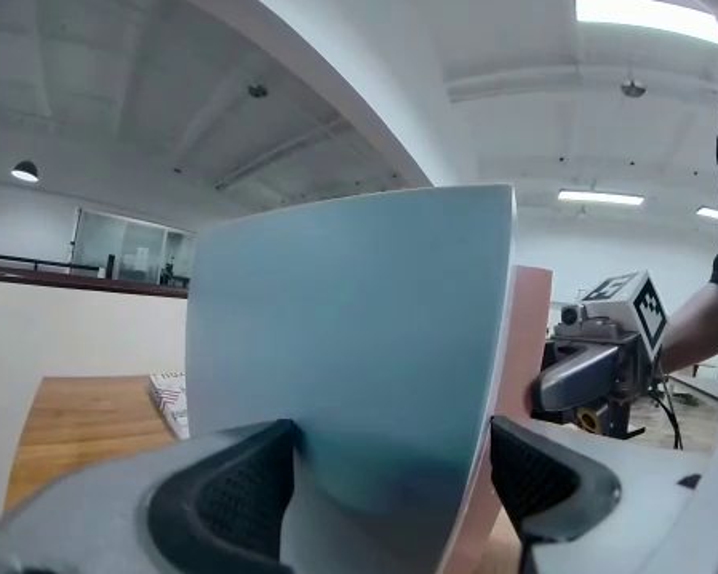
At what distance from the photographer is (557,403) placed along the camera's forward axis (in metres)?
0.108

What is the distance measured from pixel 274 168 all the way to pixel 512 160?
4.255m

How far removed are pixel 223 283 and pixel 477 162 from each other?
161.58 inches

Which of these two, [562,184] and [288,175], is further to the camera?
[288,175]

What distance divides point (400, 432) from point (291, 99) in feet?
12.097

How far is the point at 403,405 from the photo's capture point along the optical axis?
6.5cm

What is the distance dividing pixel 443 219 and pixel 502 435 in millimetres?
75

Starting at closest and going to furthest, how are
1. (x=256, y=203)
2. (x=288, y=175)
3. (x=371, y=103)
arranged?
(x=371, y=103) → (x=288, y=175) → (x=256, y=203)

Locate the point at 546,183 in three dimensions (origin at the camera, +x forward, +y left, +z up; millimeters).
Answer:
(2985, -2893, 1711)

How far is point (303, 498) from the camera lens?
0.080 meters

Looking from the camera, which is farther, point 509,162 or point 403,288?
point 509,162

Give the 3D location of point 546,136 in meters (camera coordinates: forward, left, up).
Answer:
(2.280, -2.330, 2.005)

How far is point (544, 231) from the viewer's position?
146.14 inches

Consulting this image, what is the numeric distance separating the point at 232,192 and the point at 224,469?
22.275 ft

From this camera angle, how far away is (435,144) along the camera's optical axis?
6.555 ft

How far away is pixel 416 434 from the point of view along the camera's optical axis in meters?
0.063

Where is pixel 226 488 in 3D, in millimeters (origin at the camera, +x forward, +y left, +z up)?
(45, 34, -48)

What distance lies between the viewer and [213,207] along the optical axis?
545.7 centimetres

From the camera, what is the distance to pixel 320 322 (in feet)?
0.269

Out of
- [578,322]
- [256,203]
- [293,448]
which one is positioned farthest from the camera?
[256,203]

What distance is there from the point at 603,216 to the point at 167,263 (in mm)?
9111

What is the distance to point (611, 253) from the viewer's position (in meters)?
2.947

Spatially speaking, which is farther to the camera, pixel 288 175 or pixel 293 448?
pixel 288 175
